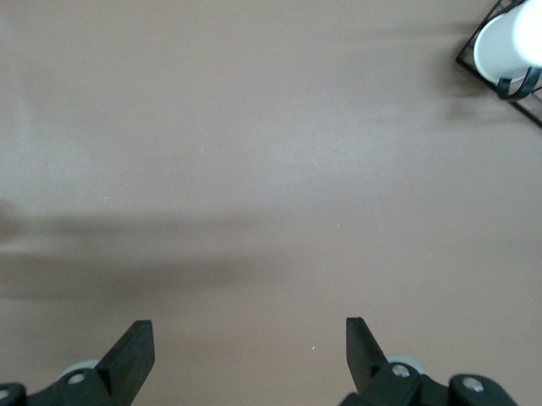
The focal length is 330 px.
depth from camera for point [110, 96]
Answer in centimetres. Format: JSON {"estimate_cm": 54.3}
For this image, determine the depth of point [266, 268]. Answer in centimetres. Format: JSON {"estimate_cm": 56.7}
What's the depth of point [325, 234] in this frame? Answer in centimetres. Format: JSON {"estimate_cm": 56.2}
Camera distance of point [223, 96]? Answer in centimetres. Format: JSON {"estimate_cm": 54.3}
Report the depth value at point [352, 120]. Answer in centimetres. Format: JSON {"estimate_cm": 54.6}
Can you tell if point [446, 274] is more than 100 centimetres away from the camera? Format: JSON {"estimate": false}
